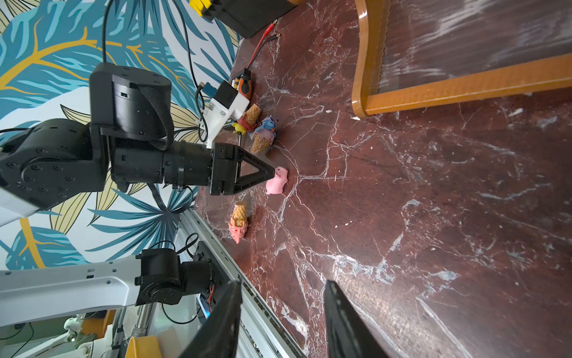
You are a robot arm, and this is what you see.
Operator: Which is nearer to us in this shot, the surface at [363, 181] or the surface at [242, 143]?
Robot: the surface at [363, 181]
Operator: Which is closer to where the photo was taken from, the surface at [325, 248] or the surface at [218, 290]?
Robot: the surface at [325, 248]
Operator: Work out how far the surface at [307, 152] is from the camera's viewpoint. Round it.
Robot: ~33 cm
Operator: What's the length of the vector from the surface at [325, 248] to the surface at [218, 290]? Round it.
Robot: ~28 cm
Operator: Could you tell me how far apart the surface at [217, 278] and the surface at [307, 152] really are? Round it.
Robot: ~32 cm
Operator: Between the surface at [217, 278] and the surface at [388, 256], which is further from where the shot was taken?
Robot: the surface at [217, 278]
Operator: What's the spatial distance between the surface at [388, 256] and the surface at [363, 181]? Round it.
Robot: ~8 cm
